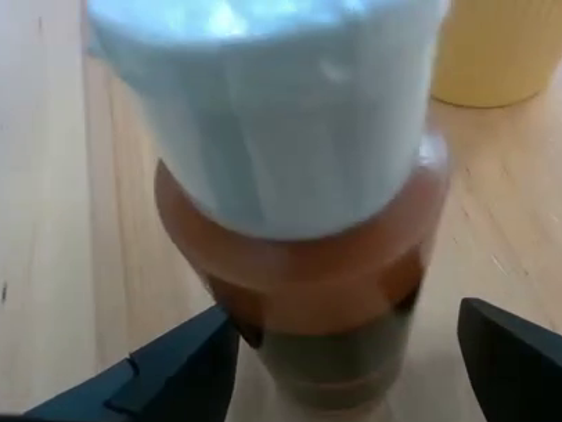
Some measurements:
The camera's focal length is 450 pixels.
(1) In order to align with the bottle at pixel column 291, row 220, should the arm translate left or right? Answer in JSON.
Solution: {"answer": "left"}
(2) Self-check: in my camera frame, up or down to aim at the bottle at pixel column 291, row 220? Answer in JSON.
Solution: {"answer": "up"}
